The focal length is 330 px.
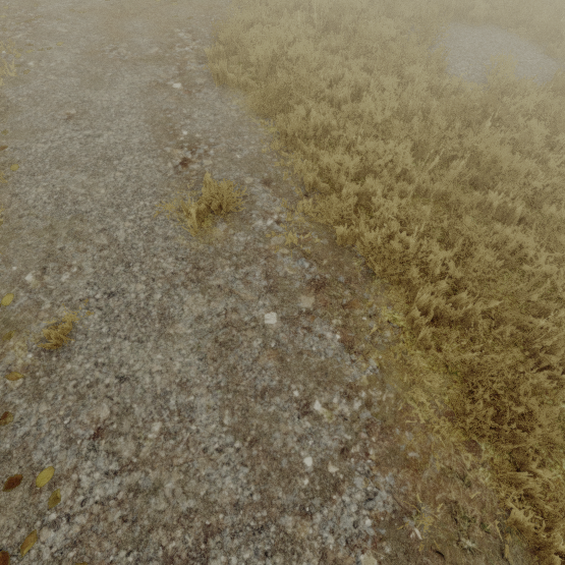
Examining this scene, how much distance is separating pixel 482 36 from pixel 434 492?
9891 millimetres

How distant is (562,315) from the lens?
10.7ft

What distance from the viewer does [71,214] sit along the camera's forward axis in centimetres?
436

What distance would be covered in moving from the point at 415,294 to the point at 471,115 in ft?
11.6

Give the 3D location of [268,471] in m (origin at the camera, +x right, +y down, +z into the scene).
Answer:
(-0.12, 1.66, 2.92)

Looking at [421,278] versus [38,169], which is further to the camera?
[38,169]

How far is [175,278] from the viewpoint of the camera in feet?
12.8

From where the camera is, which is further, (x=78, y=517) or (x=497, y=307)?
(x=497, y=307)

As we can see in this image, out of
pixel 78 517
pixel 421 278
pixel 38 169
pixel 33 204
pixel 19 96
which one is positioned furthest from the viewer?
pixel 19 96

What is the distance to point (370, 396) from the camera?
128 inches

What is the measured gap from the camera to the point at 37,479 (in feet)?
9.39

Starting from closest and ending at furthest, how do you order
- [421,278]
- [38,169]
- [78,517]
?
[78,517] → [421,278] → [38,169]

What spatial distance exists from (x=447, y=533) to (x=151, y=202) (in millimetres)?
4833

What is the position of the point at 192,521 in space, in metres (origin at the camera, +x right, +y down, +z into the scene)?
(-0.72, 1.94, 2.74)

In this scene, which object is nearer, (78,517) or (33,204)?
(78,517)

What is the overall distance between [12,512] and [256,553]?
6.46 feet

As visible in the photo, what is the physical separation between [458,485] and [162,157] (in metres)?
5.44

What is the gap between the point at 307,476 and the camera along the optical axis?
2906 mm

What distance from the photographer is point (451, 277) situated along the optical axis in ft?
12.8

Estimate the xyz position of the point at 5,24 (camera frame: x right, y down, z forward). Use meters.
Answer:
(-5.78, -5.40, 6.93)

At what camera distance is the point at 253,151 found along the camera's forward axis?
5117 mm

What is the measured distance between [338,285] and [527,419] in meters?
2.20

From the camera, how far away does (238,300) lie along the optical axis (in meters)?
3.77
